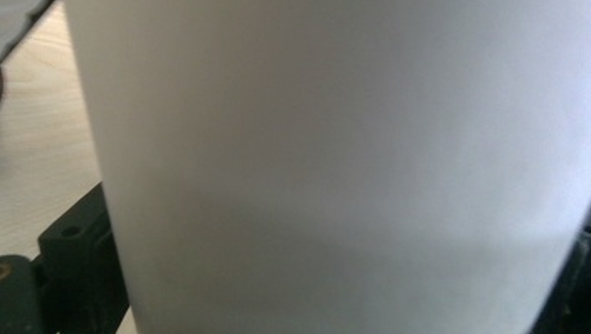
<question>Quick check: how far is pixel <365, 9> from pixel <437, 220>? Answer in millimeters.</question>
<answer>roughly 27 mm</answer>
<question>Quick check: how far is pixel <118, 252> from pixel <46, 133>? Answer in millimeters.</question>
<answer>roughly 148 mm</answer>
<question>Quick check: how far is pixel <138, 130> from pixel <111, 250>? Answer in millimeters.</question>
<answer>roughly 34 mm</answer>
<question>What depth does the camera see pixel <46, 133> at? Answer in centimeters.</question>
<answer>Estimated at 17.5 cm.</answer>
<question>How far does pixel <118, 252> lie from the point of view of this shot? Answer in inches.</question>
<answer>Somewhere near 2.6 in.</answer>
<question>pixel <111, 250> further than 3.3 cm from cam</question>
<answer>yes</answer>
